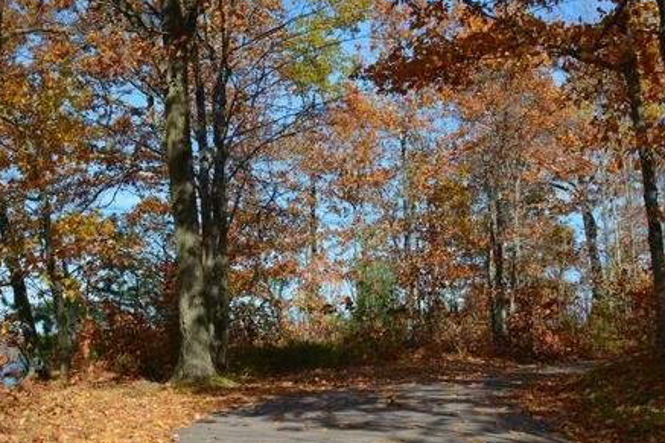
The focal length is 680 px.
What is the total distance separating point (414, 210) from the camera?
1000 inches

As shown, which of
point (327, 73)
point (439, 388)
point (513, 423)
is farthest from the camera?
point (327, 73)

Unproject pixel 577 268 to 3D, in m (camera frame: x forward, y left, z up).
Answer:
(33.89, -12.27, -2.36)

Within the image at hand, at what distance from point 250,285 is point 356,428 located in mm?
13803

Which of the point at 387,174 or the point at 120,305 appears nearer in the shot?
the point at 120,305

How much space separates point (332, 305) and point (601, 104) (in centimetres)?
1077

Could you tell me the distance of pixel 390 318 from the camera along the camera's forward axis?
2152 cm

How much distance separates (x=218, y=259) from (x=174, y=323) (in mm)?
2036

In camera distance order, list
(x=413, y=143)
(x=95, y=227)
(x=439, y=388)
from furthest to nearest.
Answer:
(x=413, y=143) → (x=95, y=227) → (x=439, y=388)

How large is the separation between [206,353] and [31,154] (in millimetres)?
7133

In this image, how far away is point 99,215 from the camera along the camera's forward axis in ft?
58.0

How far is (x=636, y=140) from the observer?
38.1 ft

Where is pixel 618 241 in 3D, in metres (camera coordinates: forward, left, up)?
(34.32, -14.52, -1.00)

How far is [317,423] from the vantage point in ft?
29.6

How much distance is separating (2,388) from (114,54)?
383 inches

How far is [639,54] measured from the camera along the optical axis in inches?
465

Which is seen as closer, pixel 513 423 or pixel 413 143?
pixel 513 423

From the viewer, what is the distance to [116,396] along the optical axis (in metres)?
11.4

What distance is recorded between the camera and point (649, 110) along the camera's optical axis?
23.4 m

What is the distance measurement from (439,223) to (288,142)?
22.3 feet

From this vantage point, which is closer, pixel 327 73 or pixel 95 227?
pixel 95 227

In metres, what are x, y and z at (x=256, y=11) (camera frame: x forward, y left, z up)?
(18.33, 2.04, 5.64)

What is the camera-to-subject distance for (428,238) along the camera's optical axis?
2378cm
